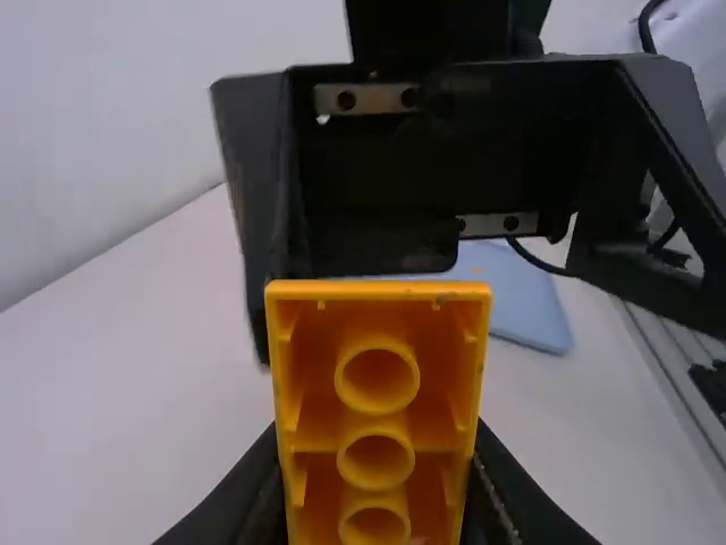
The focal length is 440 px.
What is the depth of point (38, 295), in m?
0.423
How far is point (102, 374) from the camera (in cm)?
36.0
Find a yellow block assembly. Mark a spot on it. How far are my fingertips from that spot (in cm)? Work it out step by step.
Where the fingertips would meet: at (375, 437), depth ≈ 9.5 cm
Yellow block assembly: at (377, 360), depth ≈ 7.5 cm
Forward = object depth − fingertip depth = 7.5 − 9.5 = -2.0 cm
Right of the fingertips ≈ 0.0 cm
Down from the fingertips ≈ -2.0 cm
Total distance = √(forward² + right² + down²) = √((-2.0)² + 0.0² + (-2.0)²) = 2.8 cm
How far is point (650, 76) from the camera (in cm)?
11.4
